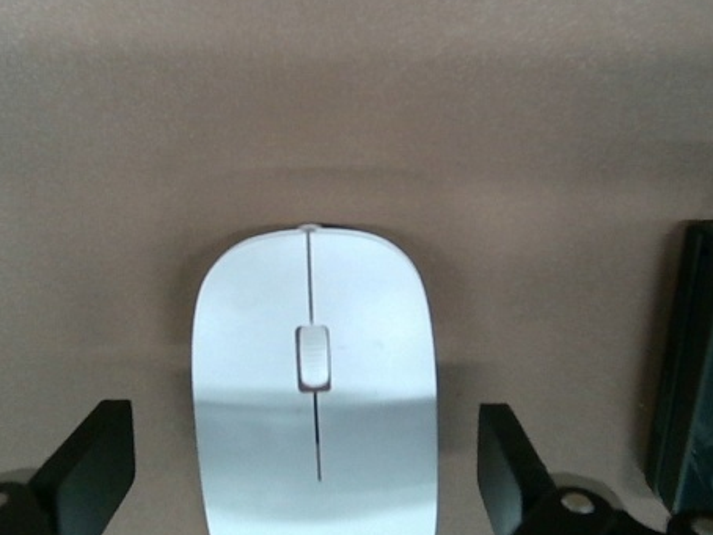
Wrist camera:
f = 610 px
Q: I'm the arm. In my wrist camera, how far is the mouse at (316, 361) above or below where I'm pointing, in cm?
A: 3.1cm up
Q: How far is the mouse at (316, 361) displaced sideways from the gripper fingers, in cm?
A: 0.4cm to the right
